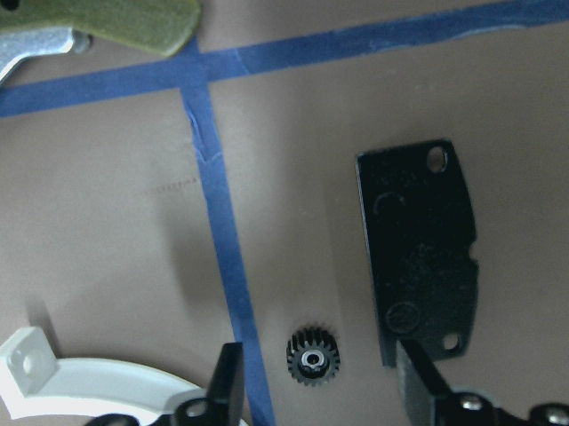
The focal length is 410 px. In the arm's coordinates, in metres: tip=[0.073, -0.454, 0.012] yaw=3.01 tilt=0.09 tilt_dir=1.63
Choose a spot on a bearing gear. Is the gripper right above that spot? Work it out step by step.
Bearing gear: at (313, 358)
Spot straight below the gripper: (317, 352)
Error right in the image ≈ -0.001 m
Error up in the image ≈ -0.004 m
Image right, in the arm's axes = (cos(yaw), sin(yaw)) = (cos(3.01), sin(3.01)) = (-0.991, 0.131)
Image up, in the arm's axes = (-sin(yaw), cos(yaw)) = (-0.131, -0.991)
Move = error right × image right + error up × image up = -0.001 × (-0.991, 0.131) + (-0.004) × (-0.131, -0.991) = (0.002, 0.004) m
Target = tip + move = (0.073, -0.454) + (0.002, 0.004) = (0.075, -0.450) m
Distance to move = √(0.002² + 0.004²) = 0.004 m
Lined up (within 0.02 m)? 0.004 < 0.02, so yes
